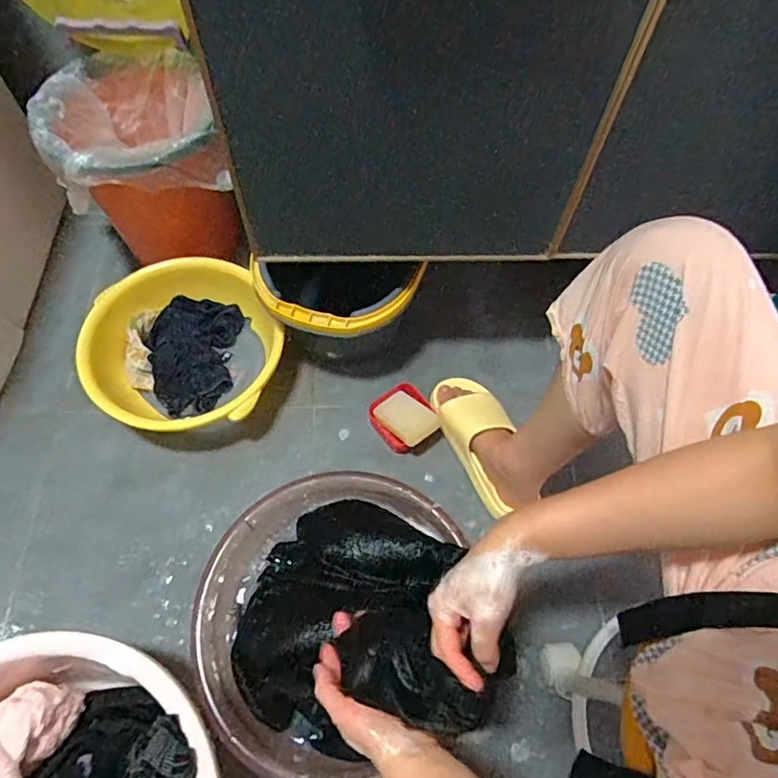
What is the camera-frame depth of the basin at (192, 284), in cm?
85.7
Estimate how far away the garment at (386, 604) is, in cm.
64.2
